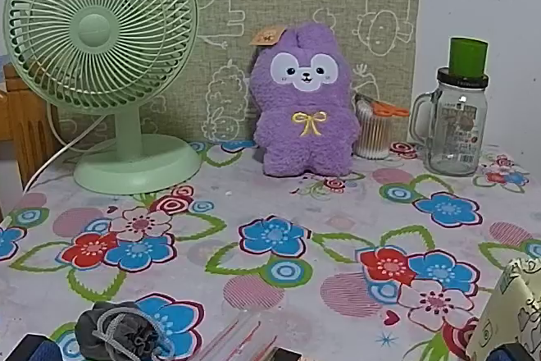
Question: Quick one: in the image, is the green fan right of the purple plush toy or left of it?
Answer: Left.

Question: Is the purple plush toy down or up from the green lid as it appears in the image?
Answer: Down.

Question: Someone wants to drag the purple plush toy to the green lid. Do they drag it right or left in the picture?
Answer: Right.

